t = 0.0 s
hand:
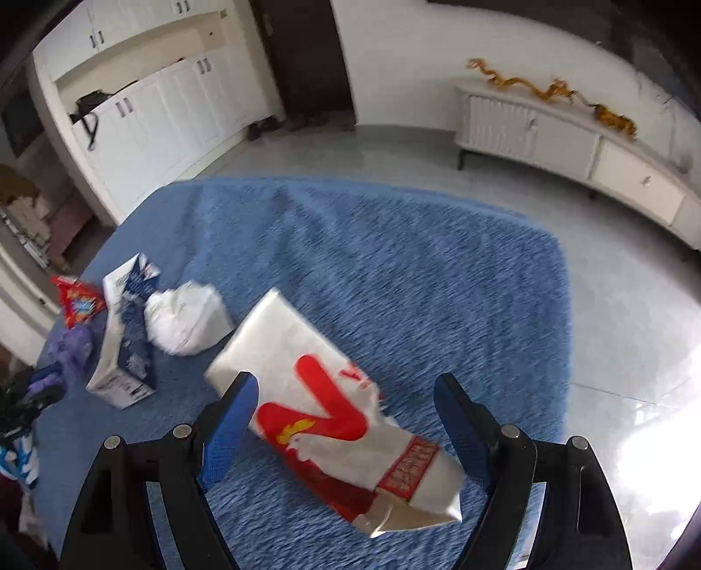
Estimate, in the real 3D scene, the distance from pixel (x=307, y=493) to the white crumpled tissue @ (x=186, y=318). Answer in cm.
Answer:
12.5
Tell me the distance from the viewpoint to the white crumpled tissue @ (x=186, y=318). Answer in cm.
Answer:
15.1
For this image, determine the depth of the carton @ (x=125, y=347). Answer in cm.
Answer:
13.0
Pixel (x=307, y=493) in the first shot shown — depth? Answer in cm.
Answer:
9.9
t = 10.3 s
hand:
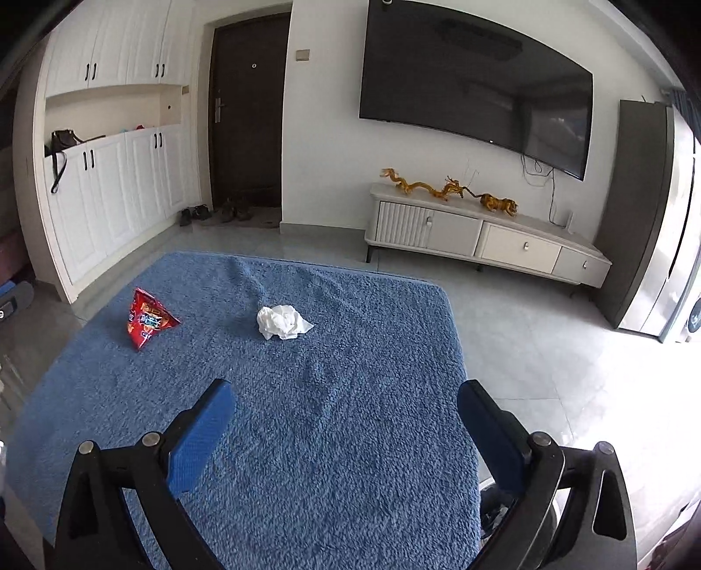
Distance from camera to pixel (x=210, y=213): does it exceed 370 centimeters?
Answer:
no
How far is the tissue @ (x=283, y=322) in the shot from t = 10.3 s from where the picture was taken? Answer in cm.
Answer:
32.7
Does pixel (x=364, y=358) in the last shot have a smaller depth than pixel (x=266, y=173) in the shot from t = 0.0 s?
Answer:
yes
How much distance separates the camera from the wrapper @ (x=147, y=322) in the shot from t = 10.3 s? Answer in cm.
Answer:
30.0
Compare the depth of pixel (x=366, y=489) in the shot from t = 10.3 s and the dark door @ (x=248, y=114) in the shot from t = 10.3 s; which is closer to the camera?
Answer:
pixel (x=366, y=489) in the shot from t = 10.3 s
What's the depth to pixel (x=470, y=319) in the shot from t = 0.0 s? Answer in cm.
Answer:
13.3
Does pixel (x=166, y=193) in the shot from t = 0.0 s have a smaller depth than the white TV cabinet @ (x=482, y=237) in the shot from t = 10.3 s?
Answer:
yes
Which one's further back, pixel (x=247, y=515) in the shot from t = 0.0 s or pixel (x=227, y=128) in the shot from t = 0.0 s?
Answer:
pixel (x=227, y=128) in the shot from t = 0.0 s
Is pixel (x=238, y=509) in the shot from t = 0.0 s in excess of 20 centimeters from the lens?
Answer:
no
